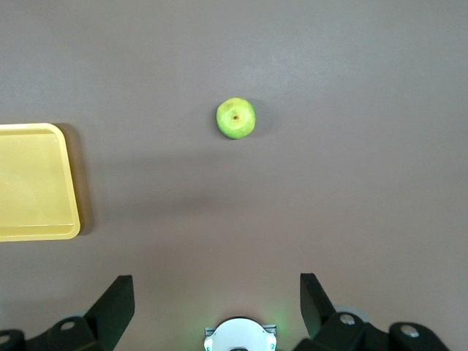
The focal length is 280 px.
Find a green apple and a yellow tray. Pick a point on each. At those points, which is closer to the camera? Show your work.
Green apple: at (236, 118), depth ≈ 54.0 cm
Yellow tray: at (38, 201), depth ≈ 64.8 cm
Compare the depths: 54.0 < 64.8
Answer: green apple
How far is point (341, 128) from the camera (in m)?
0.602
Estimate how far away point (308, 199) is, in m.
0.642
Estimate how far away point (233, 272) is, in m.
0.689
